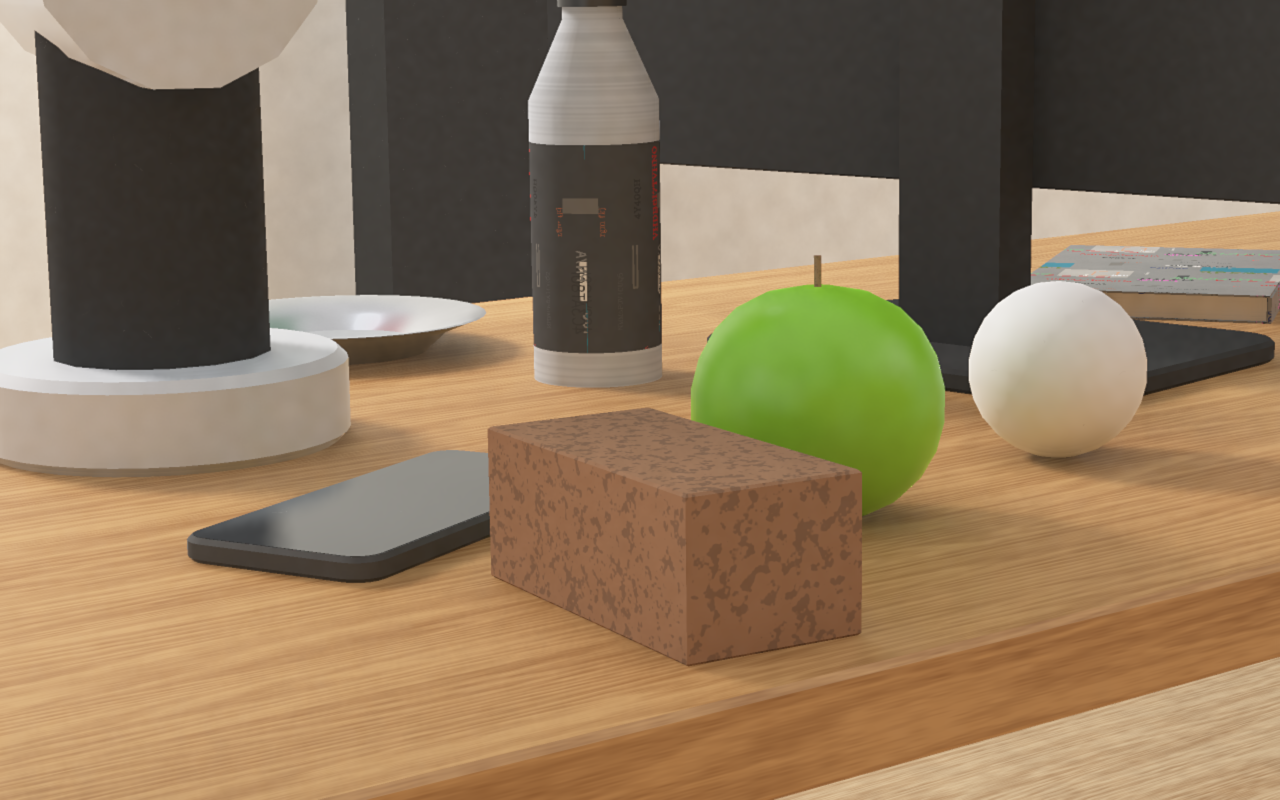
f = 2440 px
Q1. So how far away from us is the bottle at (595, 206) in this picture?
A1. 1.040 m.

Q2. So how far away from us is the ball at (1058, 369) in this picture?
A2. 0.862 m.

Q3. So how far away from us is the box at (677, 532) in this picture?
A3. 0.636 m.

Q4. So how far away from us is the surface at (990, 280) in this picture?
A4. 1.075 m.

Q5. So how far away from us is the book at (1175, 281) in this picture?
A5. 1.259 m.

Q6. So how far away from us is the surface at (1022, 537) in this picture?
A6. 0.776 m.

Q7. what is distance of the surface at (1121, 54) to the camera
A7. 1.044 m.

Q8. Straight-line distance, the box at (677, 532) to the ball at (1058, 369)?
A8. 0.268 m.

